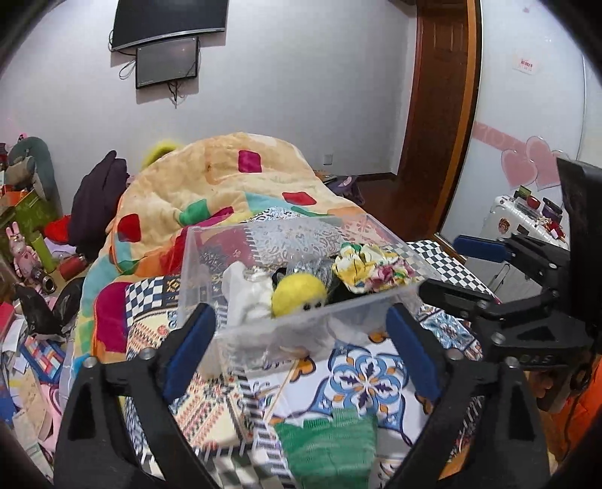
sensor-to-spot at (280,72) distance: 1.3 m
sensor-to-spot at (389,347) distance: 0.2 m
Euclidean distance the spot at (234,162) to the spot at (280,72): 1.1 m
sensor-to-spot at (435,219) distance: 1.3 m
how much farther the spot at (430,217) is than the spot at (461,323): 1.5 m
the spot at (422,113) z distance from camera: 1.7 m
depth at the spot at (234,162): 0.7 m
